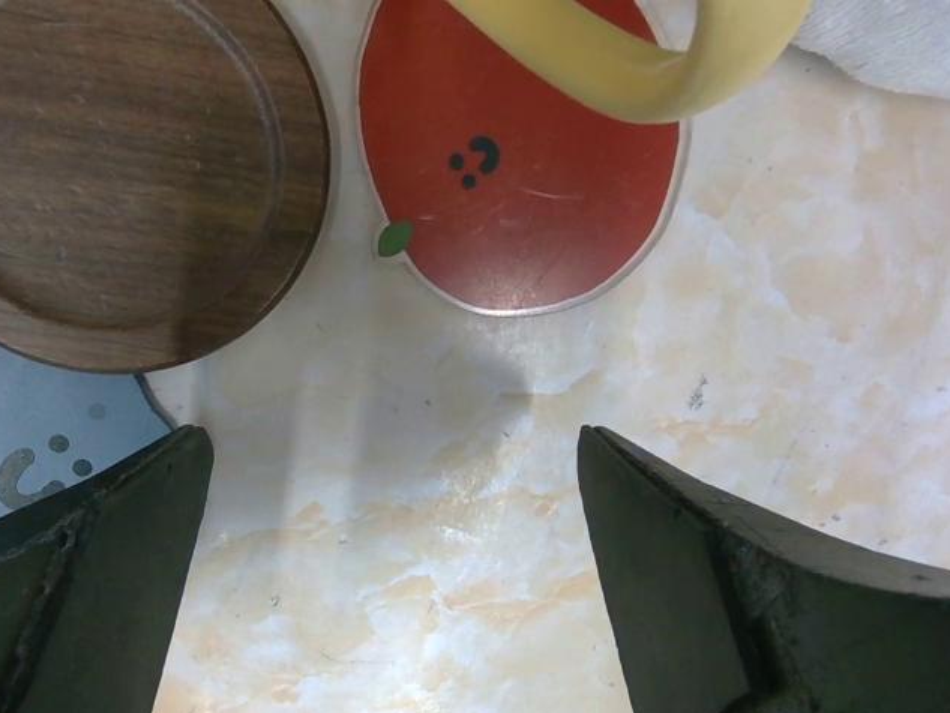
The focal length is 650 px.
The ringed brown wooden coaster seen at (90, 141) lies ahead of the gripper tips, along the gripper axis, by 3 centimetres.
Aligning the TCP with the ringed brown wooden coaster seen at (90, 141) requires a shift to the left.
